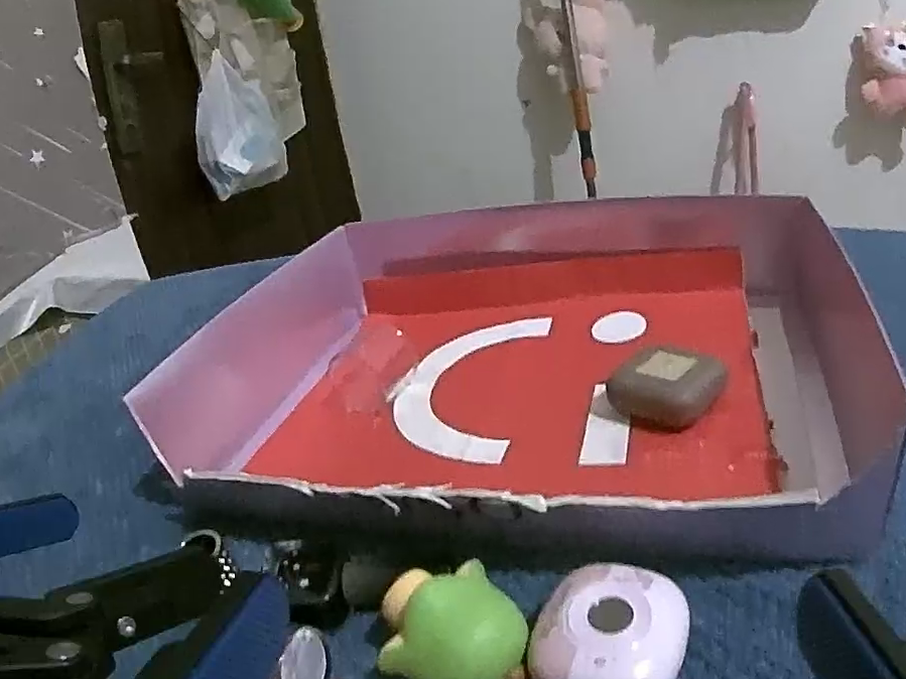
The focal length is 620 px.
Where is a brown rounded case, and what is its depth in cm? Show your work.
Location: (666, 386)
Edges: (610, 375), (716, 400)
Apparent span = sqrt((716 - 610)^2 + (400 - 375)^2) = 109 px
Real span: about 5.0 cm
Depth = focal length * real span / apparent span = 620 * 5.0 / 109 = 28.4 cm
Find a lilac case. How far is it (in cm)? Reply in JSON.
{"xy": [606, 653], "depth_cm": 16.4}
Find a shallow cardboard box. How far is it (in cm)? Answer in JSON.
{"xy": [871, 345], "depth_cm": 20.7}
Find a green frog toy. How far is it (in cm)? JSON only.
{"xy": [454, 631], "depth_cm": 17.0}
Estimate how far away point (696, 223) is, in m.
0.357
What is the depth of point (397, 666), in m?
0.174
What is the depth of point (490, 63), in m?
1.363
